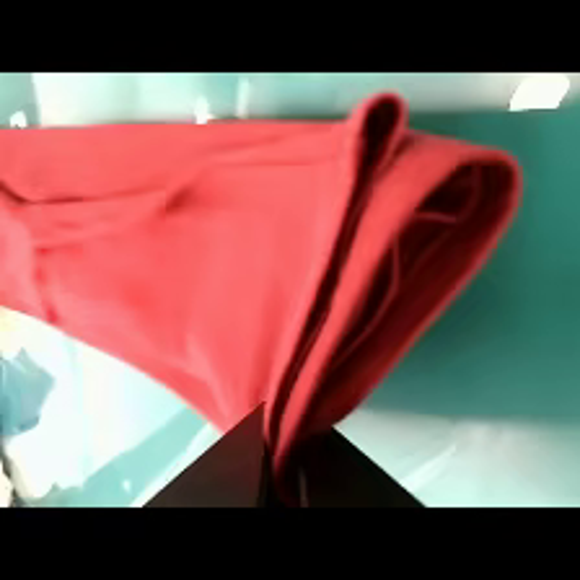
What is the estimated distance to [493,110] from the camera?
0.778 feet

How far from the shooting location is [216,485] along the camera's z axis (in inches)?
5.34

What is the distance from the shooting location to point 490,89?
23.6cm

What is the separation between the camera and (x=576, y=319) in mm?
241

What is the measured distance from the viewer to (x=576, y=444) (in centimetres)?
25.6

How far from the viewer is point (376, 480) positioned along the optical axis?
13.8 centimetres

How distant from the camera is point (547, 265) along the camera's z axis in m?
0.24

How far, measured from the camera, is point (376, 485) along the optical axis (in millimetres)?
135
